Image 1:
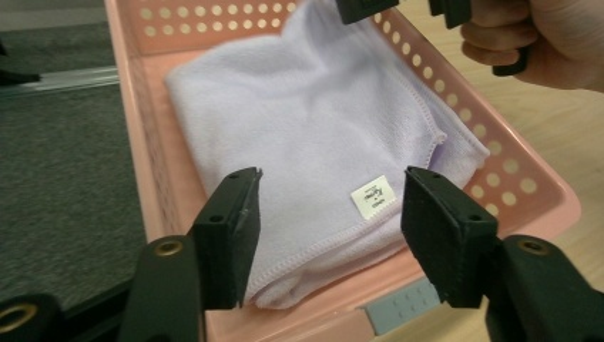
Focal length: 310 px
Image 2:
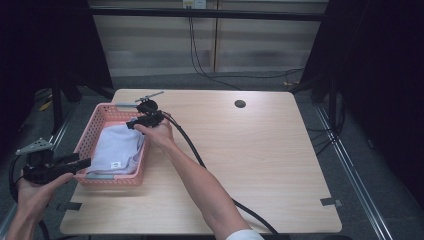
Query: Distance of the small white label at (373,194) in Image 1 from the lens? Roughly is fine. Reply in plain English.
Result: 8 inches or so.
